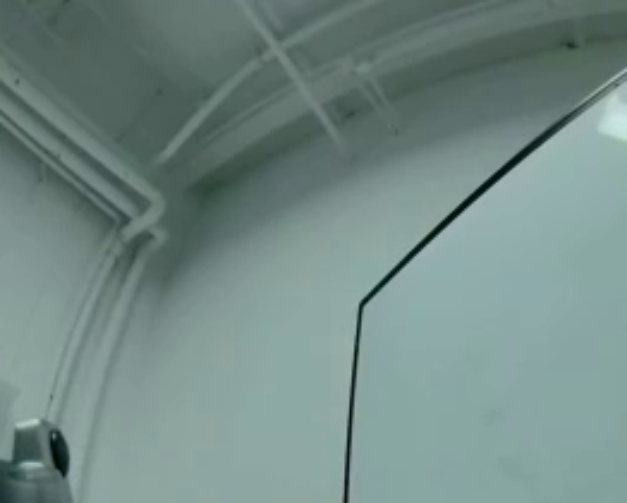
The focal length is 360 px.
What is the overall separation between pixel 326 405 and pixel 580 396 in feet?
3.224

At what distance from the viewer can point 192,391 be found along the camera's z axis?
164.0 cm

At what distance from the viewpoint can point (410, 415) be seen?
1.467ft

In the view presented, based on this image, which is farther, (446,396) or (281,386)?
(281,386)

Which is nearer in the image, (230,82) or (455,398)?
(455,398)

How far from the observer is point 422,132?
176.6cm

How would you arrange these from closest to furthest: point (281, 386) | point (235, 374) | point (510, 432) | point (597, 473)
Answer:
1. point (597, 473)
2. point (510, 432)
3. point (281, 386)
4. point (235, 374)

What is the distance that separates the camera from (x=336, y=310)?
133.3 centimetres

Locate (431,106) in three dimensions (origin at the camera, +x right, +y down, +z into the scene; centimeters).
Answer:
(56.3, -78.7, 190.1)

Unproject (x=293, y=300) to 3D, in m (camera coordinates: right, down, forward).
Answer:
(-0.085, 0.193, 1.527)

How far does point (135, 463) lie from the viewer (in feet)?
5.503

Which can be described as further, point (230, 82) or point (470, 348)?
point (230, 82)

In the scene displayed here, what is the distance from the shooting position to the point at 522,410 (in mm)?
267

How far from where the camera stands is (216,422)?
1.415 metres

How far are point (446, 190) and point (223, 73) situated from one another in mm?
1712

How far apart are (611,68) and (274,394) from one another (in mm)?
2083

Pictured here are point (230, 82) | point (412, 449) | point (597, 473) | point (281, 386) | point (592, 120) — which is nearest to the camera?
point (597, 473)

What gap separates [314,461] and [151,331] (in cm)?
159.6

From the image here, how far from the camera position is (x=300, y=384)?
1.233 meters

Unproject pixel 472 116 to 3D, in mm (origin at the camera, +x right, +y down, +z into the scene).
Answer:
(685, -673, 1639)

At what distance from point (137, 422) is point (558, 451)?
2114 mm

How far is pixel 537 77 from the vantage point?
5.243 ft

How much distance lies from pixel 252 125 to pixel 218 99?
24.6cm
